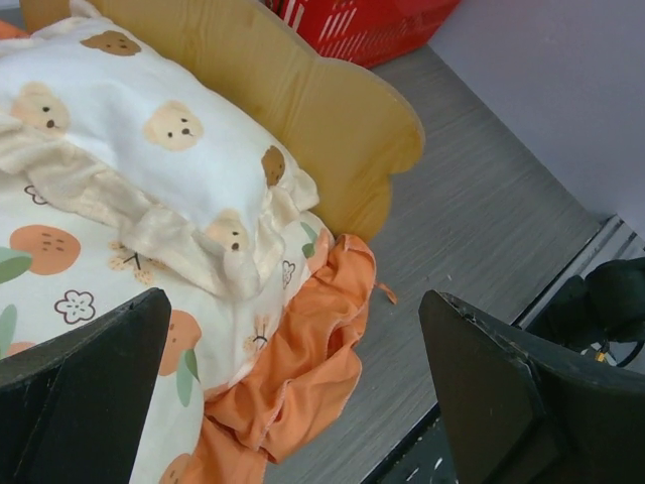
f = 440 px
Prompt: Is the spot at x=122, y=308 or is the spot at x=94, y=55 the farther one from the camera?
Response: the spot at x=94, y=55

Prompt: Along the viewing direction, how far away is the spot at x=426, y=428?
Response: 0.474 m

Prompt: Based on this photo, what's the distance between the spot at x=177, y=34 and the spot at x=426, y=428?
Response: 0.450 m

